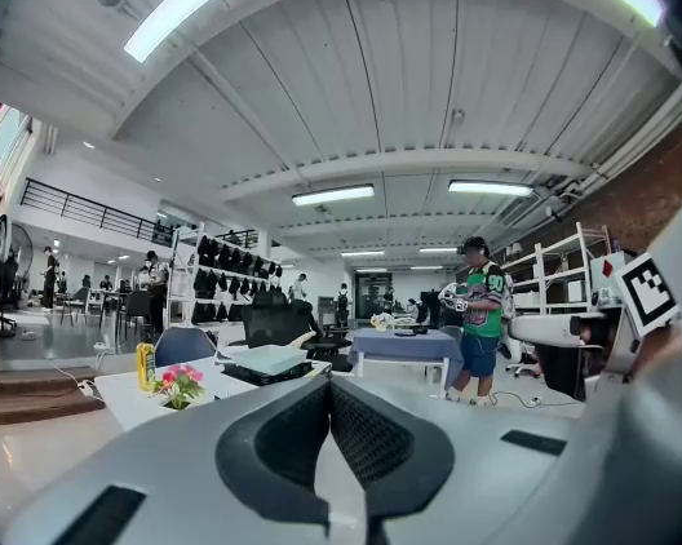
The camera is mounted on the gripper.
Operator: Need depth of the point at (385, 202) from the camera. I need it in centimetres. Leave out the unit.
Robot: 344.6
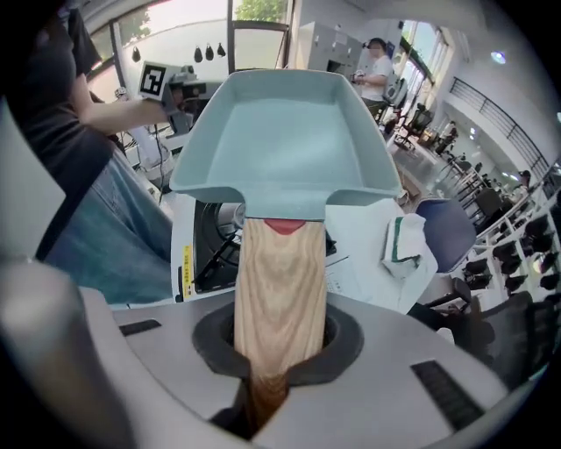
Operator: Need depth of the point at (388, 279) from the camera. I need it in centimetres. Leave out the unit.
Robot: 25.1
